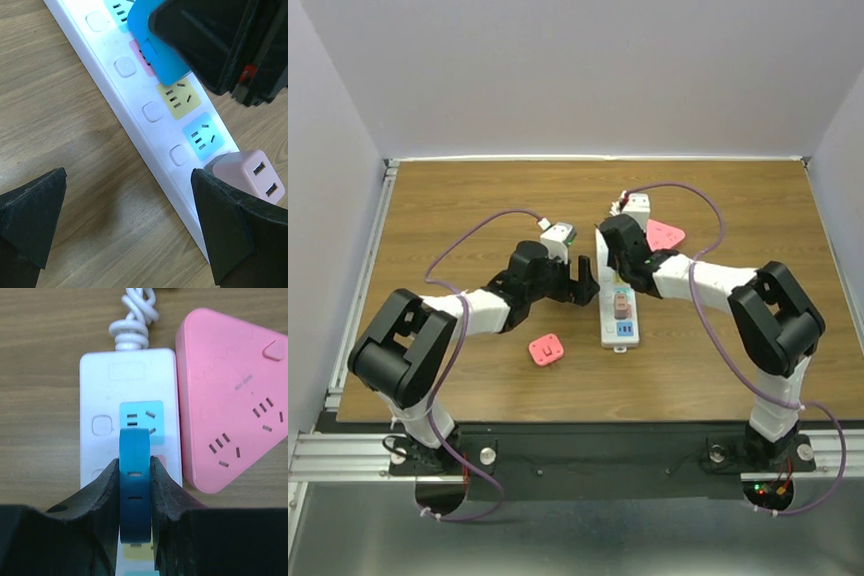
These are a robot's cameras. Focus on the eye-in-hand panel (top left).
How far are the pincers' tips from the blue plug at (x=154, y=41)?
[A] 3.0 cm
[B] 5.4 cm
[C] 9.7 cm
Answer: [C] 9.7 cm
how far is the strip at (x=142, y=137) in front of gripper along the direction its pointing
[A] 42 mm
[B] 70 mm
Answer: [A] 42 mm
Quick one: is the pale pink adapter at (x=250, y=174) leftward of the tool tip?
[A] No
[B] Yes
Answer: [A] No
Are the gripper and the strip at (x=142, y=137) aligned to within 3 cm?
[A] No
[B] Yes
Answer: [B] Yes
